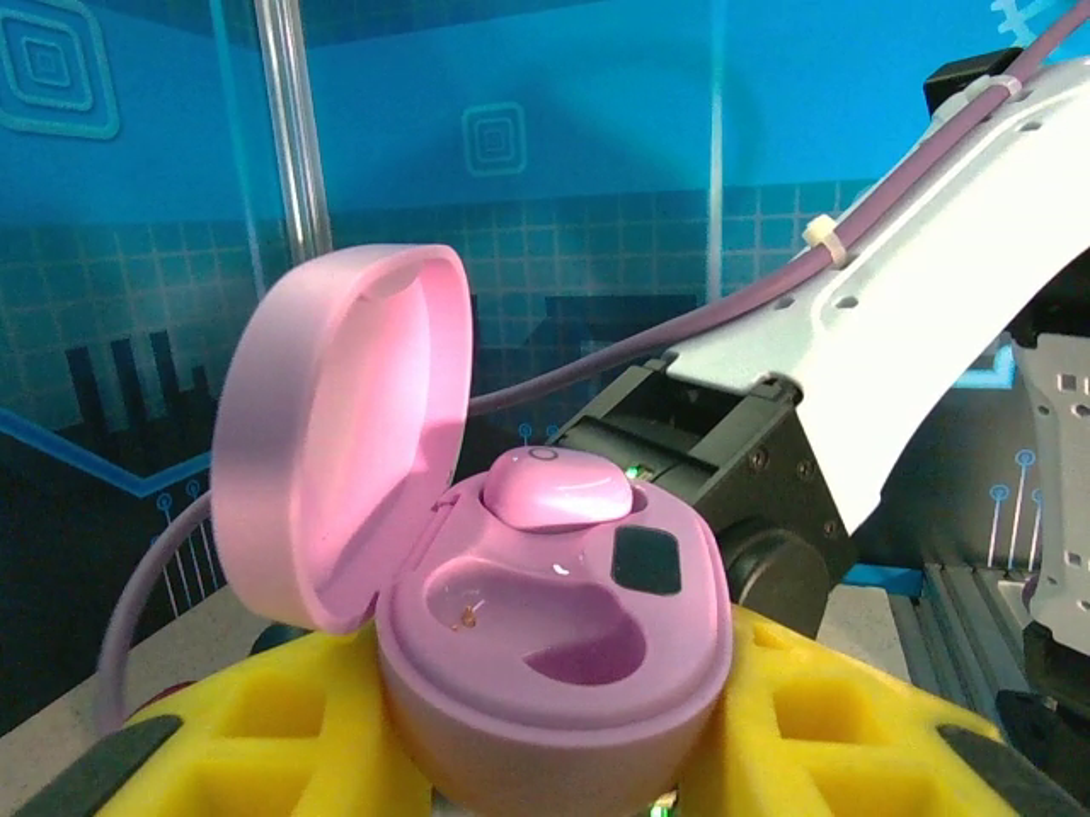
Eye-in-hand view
[request] In a pixel editor, which arrow, left or right, would you hold to drag a marker placed on the lid over to the seated earbud at (557, 491)?
[reply] right
[request] For an arm entering from the right edge of the camera's view, which of the seated earbud at (557, 491) or the lid is first in line?
[reply] the seated earbud
